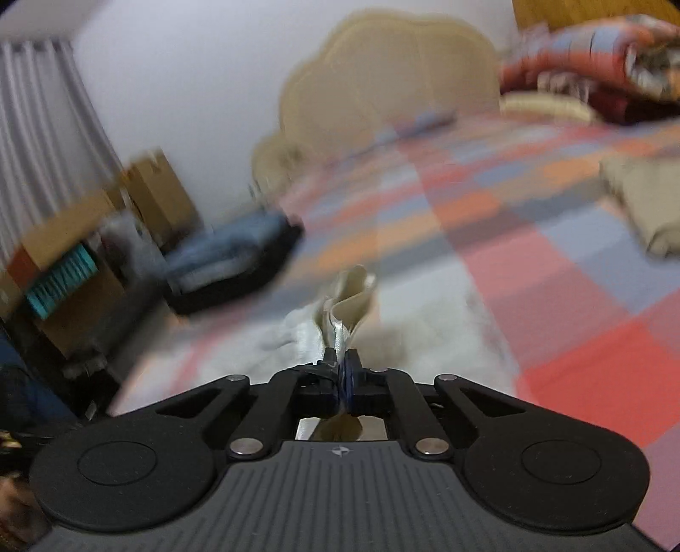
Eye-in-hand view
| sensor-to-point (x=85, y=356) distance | 0.87 m. |
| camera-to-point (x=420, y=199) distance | 0.61 m. |
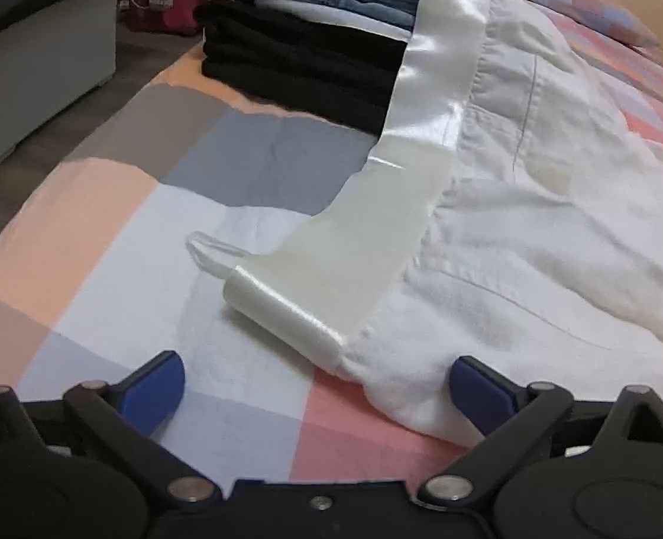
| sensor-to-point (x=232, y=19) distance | 0.28 m. |
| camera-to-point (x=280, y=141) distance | 0.25 m. |
